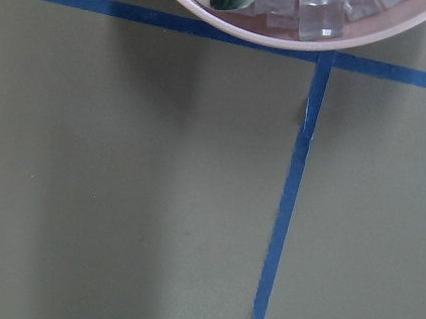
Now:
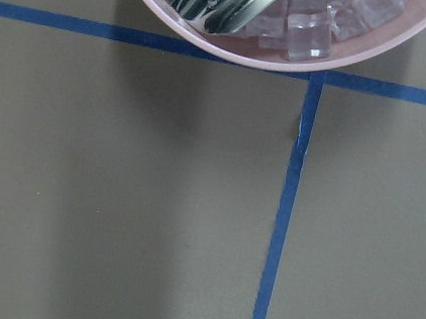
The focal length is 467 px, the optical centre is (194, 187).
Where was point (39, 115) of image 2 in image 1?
[33, 95]
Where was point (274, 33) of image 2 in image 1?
[283, 11]
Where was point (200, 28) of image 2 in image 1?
[206, 4]
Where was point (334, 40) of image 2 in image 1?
[347, 20]
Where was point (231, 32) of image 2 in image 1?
[239, 9]
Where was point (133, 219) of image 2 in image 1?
[131, 205]
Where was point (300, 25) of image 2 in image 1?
[312, 2]
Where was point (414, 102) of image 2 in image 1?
[424, 87]
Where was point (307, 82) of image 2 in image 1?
[314, 64]
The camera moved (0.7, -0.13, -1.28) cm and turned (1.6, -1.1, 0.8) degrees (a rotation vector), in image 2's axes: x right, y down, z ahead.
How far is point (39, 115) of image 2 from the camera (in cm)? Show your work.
Match in image 1: (33, 95)
Lens distortion: small
Corrected for the turn = (33, 95) rotated by (-1.6, 1.1, -0.8) degrees = (43, 111)
Shift in x = 43 - 39 = 4 px, too small to triangulate
Depth by eye: about 34.3 cm
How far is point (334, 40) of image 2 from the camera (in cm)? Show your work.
Match in image 1: (347, 20)
Lens distortion: small
Corrected for the turn = (347, 20) rotated by (-1.6, 1.1, -0.8) degrees = (353, 31)
Shift in x = 353 - 334 = 19 px
Pixels from centre = 353 - 194 = 159 px
Depth = (focal length * move right - pixels from centre * move ahead) / shift = (467 * 0.7 - 159 * (-1.28)) / 19 = (326.9 - (-203.52)) / 19 = 530.42 / 19 = 27.9 cm
